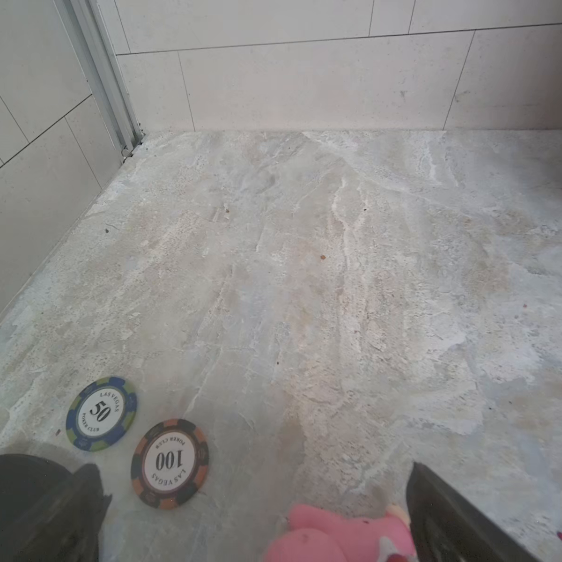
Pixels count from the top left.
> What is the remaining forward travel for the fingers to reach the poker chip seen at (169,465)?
0.043 m.
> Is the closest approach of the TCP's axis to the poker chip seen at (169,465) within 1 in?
No.
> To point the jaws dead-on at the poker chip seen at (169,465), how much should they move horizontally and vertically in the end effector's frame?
Left 0.043 m and down 0.054 m.
